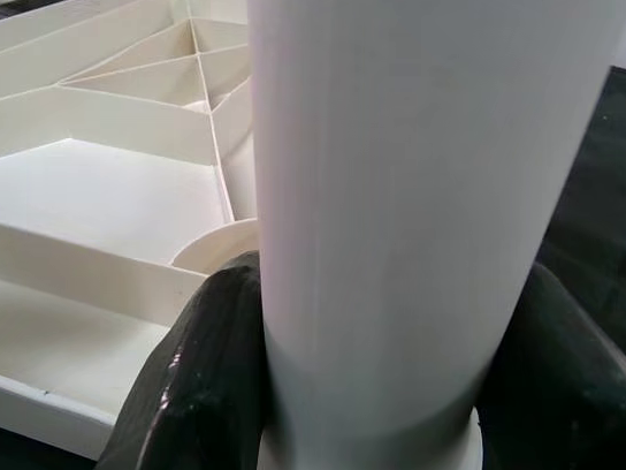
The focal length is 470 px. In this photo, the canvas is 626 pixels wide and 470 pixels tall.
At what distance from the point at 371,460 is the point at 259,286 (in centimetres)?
3.0

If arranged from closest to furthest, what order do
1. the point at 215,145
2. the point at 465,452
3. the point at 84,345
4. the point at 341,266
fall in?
1. the point at 341,266
2. the point at 465,452
3. the point at 84,345
4. the point at 215,145

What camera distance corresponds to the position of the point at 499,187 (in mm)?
50

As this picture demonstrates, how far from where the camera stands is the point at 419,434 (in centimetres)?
6.5

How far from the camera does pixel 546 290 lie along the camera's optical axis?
0.212ft

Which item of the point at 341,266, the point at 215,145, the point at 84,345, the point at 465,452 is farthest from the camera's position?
the point at 215,145

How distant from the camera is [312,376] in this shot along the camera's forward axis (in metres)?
0.061

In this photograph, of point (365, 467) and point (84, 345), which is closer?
point (365, 467)

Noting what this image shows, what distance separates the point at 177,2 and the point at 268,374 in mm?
454

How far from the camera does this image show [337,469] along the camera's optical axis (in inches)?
2.73

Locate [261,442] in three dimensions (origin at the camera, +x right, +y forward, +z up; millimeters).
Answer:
(-8, 77, -34)

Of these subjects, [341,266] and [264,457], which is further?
[264,457]

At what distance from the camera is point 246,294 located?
69mm

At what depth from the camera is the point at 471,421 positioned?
0.239 ft

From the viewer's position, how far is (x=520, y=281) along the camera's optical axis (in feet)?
0.192

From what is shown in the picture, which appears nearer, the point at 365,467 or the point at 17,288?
the point at 365,467

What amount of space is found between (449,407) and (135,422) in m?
0.041

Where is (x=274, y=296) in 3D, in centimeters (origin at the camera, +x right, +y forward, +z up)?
(-0.5, 6.1, -0.8)

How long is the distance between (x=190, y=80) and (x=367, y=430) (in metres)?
0.296

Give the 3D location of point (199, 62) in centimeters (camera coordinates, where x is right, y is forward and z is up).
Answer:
(-7.9, 31.8, 12.0)

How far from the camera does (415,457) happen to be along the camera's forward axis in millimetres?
68

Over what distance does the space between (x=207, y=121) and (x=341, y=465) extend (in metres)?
0.213
